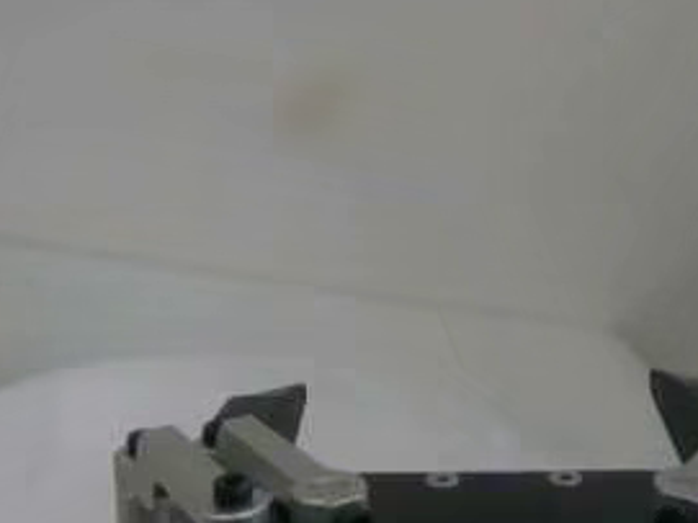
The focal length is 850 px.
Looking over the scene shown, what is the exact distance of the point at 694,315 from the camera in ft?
2.26

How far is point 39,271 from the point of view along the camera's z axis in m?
0.61

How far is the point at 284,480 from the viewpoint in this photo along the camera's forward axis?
15.8 centimetres

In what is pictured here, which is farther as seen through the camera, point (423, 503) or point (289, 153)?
point (289, 153)

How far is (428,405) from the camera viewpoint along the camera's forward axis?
491mm

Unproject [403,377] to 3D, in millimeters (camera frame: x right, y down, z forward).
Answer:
(35, 72, 538)

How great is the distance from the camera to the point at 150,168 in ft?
2.10

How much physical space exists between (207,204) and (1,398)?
27.0cm

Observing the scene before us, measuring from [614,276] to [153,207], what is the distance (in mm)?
365

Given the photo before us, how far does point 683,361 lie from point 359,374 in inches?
13.12

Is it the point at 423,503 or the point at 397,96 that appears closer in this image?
the point at 423,503

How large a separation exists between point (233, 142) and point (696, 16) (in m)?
0.36

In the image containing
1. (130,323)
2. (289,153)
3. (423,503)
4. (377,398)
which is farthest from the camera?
(289,153)

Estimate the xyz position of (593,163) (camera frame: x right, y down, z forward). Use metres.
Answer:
(0.193, -0.077, 0.648)

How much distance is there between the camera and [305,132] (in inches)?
24.93

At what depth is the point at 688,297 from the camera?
68.5 centimetres

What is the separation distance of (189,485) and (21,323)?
40.5cm

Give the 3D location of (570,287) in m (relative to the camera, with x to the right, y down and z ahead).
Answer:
(0.181, 0.021, 0.679)

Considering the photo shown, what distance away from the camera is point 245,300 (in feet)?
2.04

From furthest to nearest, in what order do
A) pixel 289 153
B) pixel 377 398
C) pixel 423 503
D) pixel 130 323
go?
pixel 289 153 > pixel 130 323 > pixel 377 398 > pixel 423 503

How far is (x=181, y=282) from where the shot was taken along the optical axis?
63.3cm

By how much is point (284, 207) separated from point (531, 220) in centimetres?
19.2

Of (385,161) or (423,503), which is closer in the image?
(423,503)
